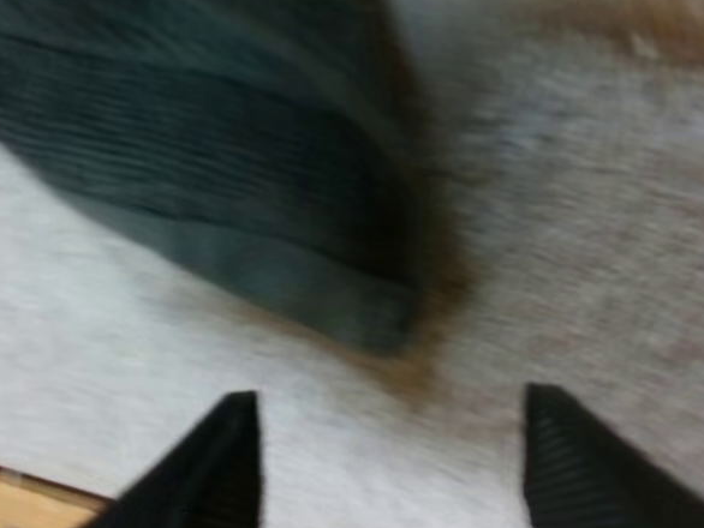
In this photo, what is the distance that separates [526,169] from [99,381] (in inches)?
4.62

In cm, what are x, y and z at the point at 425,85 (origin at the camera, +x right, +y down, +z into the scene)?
(1.4, -3.3, 13.7)

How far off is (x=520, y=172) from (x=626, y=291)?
0.099 feet

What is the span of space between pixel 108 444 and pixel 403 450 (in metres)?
0.079

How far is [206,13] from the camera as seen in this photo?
0.140 metres

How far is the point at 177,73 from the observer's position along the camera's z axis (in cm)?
14.7

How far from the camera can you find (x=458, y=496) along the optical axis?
165 mm

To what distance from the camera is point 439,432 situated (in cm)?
16.1

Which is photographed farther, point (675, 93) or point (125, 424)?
point (125, 424)

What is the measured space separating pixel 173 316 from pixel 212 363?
14 millimetres

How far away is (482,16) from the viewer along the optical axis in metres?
0.129

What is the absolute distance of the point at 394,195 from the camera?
147mm

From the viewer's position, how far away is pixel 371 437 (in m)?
0.166

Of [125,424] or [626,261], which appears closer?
[626,261]

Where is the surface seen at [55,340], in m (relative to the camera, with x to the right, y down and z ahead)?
(-0.075, 0.019, 0.186)

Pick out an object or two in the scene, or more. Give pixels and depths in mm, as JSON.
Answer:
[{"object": "crumpled towel", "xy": [203, 156], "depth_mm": 151}]

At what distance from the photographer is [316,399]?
0.553 ft
